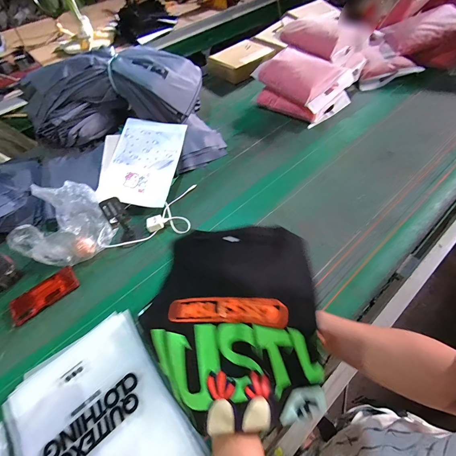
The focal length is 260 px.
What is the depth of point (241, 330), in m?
0.298
